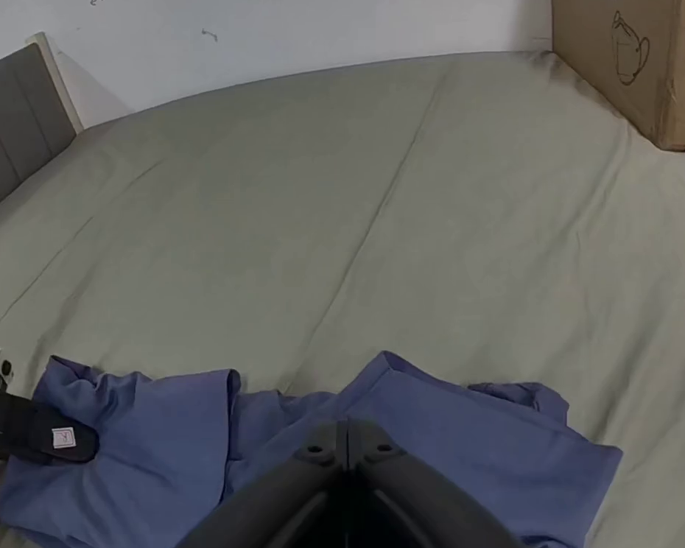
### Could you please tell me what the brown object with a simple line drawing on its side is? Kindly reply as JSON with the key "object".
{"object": "cardboard box"}

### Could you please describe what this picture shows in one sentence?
A dark gripper reaches over a rumpled blue garment lying on a bed-like surface covered with a greenish-beige sheet, with another dark gripper at the left and a cardboard box in the upper right corner.

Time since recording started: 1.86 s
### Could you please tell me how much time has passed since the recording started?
1.86 seconds

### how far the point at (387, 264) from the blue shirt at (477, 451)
21.4 cm

